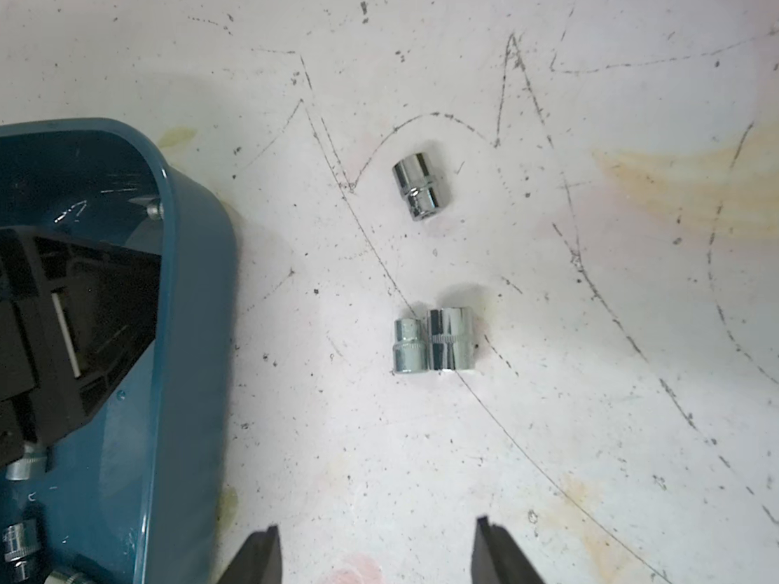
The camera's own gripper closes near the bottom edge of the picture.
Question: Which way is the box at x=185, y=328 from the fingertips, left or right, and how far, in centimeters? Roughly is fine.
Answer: 8 cm to the left, roughly.

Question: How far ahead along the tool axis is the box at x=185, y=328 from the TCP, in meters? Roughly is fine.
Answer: It's 0.11 m.

